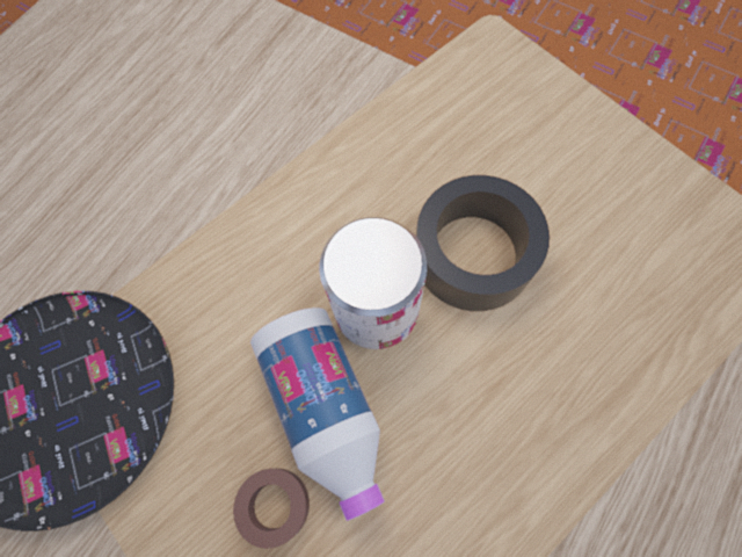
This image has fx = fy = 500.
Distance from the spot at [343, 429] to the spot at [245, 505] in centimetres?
10.3
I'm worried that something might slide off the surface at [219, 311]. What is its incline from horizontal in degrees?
0
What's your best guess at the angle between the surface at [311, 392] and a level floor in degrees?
1
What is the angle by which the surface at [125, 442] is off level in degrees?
0
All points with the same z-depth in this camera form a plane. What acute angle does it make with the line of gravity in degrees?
70
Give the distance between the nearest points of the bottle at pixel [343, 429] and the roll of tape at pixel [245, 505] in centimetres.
1.0
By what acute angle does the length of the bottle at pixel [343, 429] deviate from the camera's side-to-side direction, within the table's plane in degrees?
65
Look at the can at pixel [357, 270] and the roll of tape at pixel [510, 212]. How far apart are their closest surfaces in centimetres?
1.1
